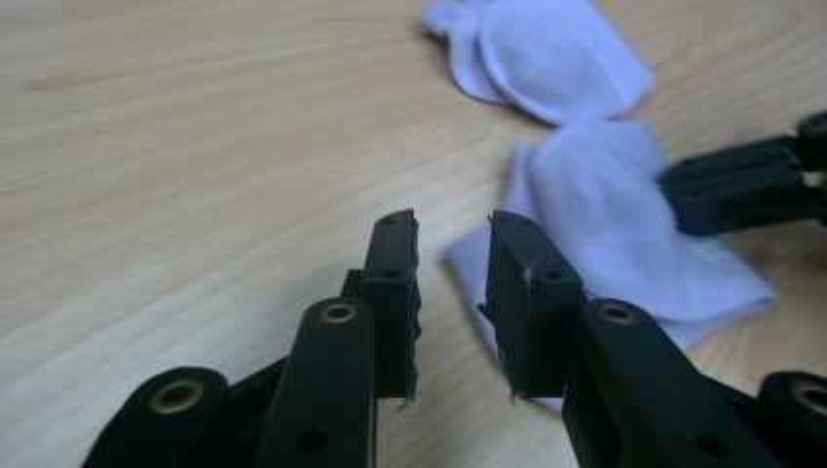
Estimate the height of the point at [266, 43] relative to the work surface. approximately 0.0 cm
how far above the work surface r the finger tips approximately 2.7 cm
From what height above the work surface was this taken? approximately 12.5 cm
